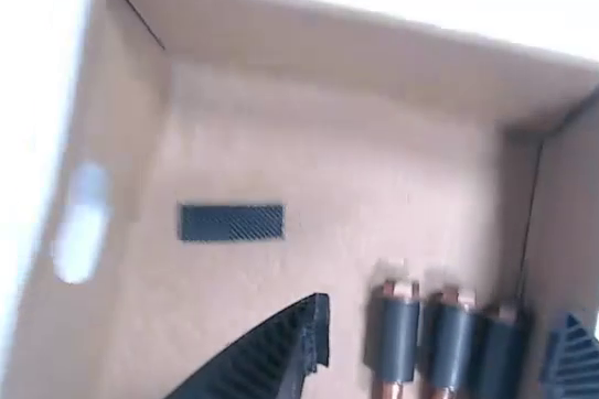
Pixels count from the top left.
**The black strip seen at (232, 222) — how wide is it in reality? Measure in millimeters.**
18 millimeters

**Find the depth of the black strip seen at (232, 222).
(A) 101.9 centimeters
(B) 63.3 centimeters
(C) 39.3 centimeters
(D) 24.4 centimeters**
D

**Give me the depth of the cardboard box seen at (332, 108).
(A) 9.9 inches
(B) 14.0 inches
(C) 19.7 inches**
A

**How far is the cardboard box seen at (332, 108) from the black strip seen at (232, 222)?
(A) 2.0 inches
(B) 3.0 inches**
B

